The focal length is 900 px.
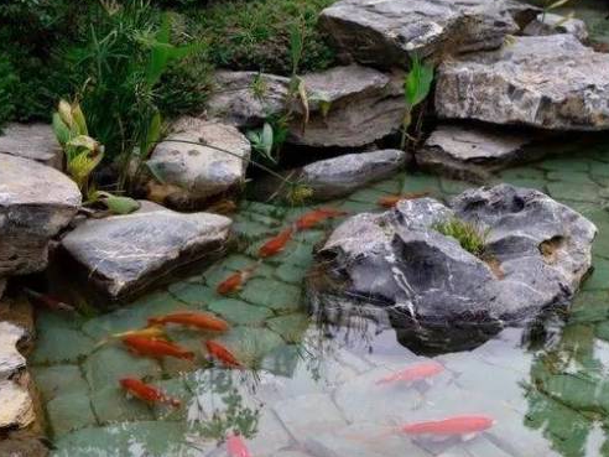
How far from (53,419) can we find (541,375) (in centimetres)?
233

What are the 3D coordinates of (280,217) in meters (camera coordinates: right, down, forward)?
(-0.17, -0.08, 6.29)

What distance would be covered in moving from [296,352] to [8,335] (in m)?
1.44

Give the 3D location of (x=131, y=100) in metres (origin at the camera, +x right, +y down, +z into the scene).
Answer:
(-1.10, -0.81, 5.77)

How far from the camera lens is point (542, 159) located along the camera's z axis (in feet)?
24.5

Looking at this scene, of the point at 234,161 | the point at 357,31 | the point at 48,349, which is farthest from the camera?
the point at 357,31

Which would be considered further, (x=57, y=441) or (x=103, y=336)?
(x=103, y=336)

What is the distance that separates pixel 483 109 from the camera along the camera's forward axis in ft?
24.4

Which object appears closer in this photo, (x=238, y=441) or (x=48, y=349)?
(x=238, y=441)

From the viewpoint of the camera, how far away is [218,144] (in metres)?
6.39

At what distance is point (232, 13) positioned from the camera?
7665 mm

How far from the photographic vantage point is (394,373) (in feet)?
14.6

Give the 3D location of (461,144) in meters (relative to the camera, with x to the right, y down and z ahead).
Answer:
(1.27, -0.68, 7.32)

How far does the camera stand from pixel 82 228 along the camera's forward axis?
5.35 meters

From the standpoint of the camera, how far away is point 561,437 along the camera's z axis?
397 centimetres

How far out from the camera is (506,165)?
729 cm

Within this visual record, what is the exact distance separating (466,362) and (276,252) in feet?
5.32

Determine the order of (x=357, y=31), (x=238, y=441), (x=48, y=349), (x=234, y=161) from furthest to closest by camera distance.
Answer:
(x=357, y=31), (x=234, y=161), (x=48, y=349), (x=238, y=441)

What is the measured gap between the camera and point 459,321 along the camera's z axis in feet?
15.8

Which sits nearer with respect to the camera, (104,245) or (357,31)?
(104,245)

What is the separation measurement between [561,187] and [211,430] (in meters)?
3.87

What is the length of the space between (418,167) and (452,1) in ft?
5.88

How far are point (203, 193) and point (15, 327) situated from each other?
1.90 m
